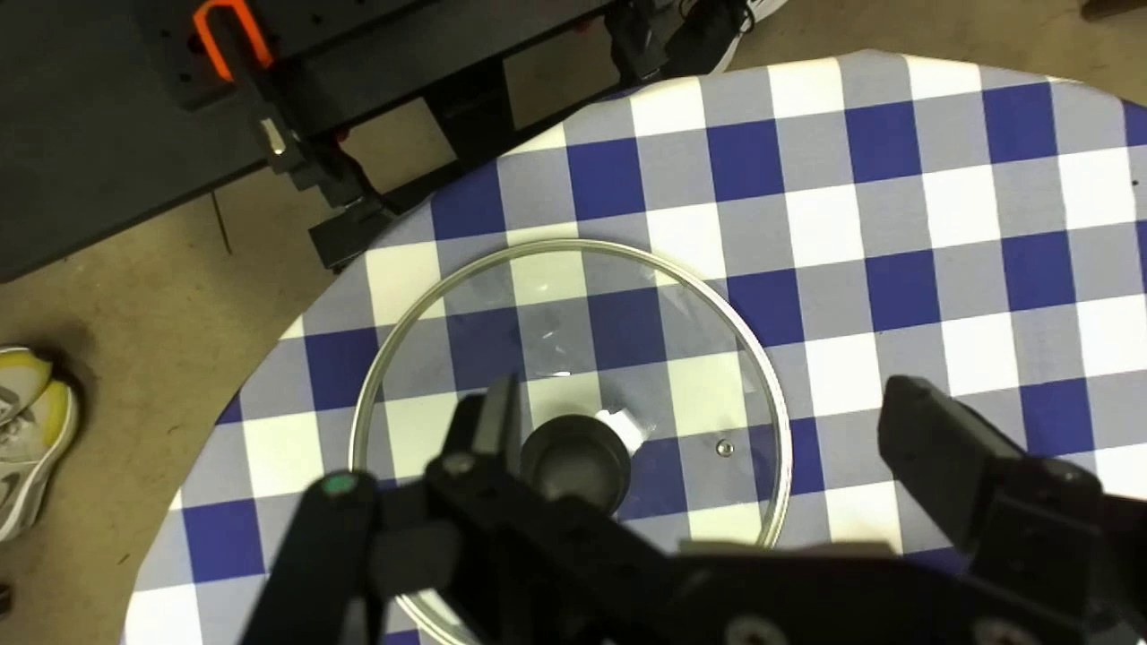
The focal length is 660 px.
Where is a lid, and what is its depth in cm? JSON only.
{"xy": [627, 346], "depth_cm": 37.9}
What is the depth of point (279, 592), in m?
0.088
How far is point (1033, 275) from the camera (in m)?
0.383
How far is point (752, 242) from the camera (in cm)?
37.7
